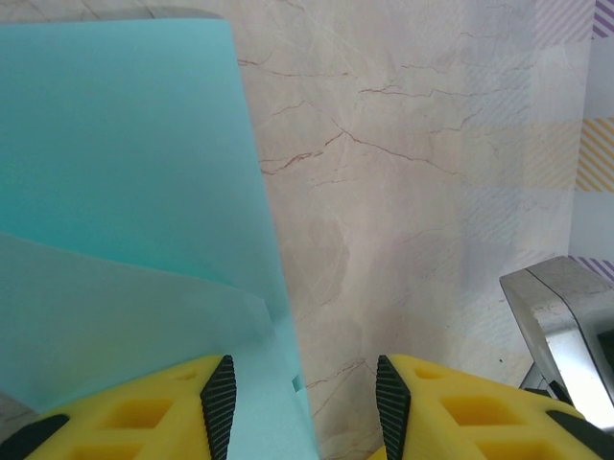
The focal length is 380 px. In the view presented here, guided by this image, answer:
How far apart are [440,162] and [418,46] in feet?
0.168

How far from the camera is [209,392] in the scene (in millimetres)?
72

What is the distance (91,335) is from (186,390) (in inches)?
0.87

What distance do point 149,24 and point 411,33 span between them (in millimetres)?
102

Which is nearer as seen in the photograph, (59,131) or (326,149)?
(59,131)

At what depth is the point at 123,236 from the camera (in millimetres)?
75

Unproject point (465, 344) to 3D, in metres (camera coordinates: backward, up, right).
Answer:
(-0.227, -0.069, 0.100)

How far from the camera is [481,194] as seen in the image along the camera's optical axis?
212 millimetres

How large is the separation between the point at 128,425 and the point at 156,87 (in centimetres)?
6.6

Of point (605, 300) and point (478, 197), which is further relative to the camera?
point (478, 197)

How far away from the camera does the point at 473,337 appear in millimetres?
236

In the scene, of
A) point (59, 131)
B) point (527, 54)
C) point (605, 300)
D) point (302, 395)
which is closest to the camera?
point (59, 131)

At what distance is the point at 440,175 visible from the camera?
6.77 inches

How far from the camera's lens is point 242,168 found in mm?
94

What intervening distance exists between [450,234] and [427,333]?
2.00 inches

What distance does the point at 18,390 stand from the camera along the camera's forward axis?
0.066m

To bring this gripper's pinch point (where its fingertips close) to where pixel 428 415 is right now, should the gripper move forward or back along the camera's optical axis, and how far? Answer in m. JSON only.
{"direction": "back", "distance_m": 0.032}

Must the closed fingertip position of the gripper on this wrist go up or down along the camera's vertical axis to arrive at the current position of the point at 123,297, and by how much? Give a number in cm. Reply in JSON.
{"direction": "up", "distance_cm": 2.2}

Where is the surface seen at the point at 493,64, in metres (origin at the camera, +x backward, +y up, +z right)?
(-0.201, 0.090, 0.103)

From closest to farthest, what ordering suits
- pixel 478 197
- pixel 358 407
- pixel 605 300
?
pixel 605 300, pixel 358 407, pixel 478 197

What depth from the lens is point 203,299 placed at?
91 mm

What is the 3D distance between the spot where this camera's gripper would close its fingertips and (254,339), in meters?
0.018

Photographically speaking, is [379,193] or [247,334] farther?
[379,193]

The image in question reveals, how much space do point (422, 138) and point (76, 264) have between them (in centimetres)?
13.4

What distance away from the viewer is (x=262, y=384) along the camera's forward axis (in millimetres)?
108

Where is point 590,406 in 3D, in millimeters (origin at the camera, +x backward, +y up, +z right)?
(-99, -47, 76)

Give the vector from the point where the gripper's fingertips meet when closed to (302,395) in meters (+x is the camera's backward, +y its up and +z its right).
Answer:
(-0.029, -0.018, 0.000)
